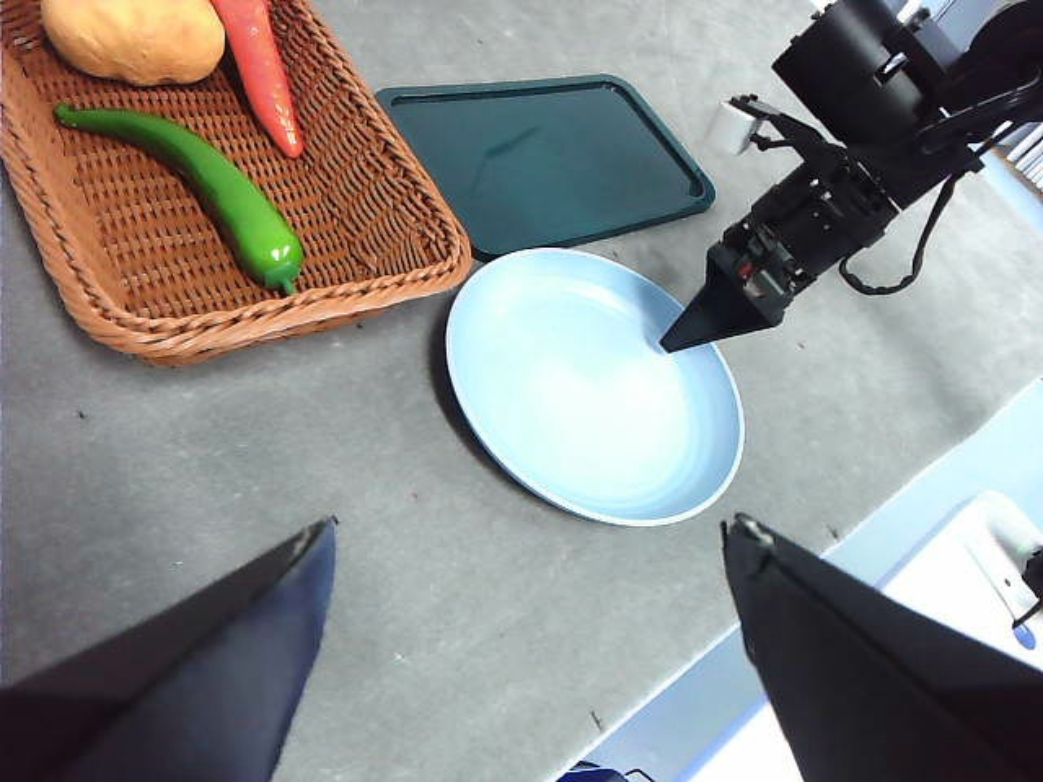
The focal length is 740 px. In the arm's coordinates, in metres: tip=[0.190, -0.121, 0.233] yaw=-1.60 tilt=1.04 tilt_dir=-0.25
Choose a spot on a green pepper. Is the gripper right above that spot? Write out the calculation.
Green pepper: pixel (266, 245)
Where the gripper would land: (339, 772)
Error right in the image ≈ -0.080 m
Error up in the image ≈ 0.230 m
Image right, in the arm's axes = (cos(yaw), sin(yaw)) = (cos(-1.60), sin(-1.60)) = (-0.029, -1.000)
Image up, in the arm's axes = (-sin(yaw), cos(yaw)) = (1.000, -0.029)
Move = error right × image right + error up × image up = -0.080 × (-0.029, -1.000) + 0.230 × (1.000, -0.029) = (0.232, 0.073) m
Goal = tip + move = (0.190, -0.121) + (0.232, 0.073) = (0.422, -0.048) m
Length of the move = √(0.232² + 0.073²) = 0.243 m
Lined up (within 0.02 m)? 0.243 ≥ 0.02, so no
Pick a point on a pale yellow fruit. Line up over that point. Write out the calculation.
Pale yellow fruit: pixel (139, 41)
Where the gripper would land: (339, 772)
Error right in the image ≈ -0.170 m
Error up in the image ≈ 0.338 m
Image right, in the arm's axes = (cos(yaw), sin(yaw)) = (cos(-1.60), sin(-1.60)) = (-0.029, -1.000)
Image up, in the arm's axes = (-sin(yaw), cos(yaw)) = (1.000, -0.029)
Move = error right × image right + error up × image up = -0.170 × (-0.029, -1.000) + 0.338 × (1.000, -0.029) = (0.343, 0.160) m
Goal = tip + move = (0.190, -0.121) + (0.343, 0.160) = (0.533, 0.039) m
Length of the move = √(0.343² + 0.160²) = 0.378 m
Lined up already (within 0.02 m)? 0.378 ≥ 0.02, so no
